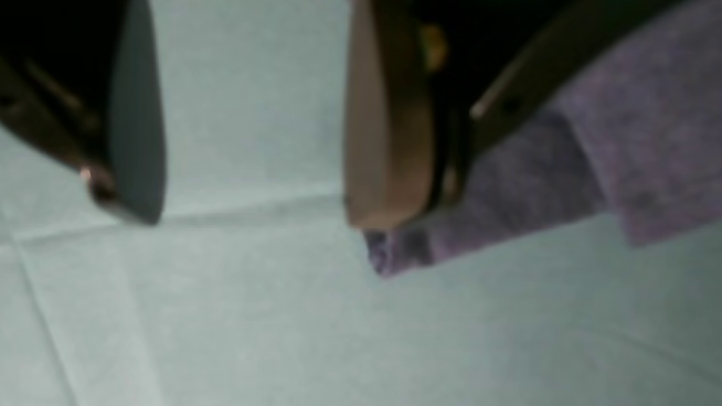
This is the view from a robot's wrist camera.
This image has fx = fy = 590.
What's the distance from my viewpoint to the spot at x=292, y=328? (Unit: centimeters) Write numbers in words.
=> Thirty-two centimetres.
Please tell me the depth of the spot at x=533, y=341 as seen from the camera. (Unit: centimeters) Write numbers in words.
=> Thirty-two centimetres.
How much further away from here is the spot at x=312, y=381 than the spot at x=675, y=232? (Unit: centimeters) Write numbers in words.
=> Six centimetres.
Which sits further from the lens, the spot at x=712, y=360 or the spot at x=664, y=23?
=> The spot at x=712, y=360.
